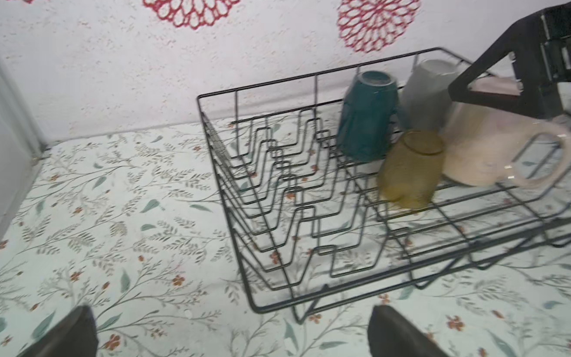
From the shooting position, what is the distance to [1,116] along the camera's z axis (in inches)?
17.43

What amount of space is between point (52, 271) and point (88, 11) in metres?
0.382

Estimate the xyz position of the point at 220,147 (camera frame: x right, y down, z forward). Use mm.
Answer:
(-123, -54, 517)

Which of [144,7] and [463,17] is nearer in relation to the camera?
[144,7]

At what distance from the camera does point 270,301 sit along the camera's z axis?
342 millimetres

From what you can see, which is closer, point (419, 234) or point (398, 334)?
point (398, 334)

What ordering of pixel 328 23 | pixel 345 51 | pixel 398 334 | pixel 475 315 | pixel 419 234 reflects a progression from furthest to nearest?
pixel 345 51 → pixel 328 23 → pixel 419 234 → pixel 475 315 → pixel 398 334

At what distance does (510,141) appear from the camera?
1.274 ft

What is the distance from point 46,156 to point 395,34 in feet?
2.369

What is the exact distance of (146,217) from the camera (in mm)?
409

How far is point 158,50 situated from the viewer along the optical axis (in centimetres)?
49.5

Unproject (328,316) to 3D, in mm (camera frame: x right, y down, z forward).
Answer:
(42, 138, 337)

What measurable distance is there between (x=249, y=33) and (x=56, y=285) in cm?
47.8

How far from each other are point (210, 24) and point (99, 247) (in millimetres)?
388

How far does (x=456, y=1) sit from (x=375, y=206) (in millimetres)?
448

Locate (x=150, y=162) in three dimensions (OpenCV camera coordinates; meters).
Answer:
(-0.240, -0.028, 0.485)

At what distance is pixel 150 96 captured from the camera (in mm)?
544

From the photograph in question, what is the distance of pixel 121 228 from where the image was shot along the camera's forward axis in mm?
393

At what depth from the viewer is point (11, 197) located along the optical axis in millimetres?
454

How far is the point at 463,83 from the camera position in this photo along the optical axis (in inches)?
12.02

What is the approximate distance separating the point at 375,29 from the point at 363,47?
0.122 feet

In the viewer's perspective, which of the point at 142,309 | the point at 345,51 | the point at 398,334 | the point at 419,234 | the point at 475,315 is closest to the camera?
the point at 398,334

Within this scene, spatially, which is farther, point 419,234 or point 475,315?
point 419,234
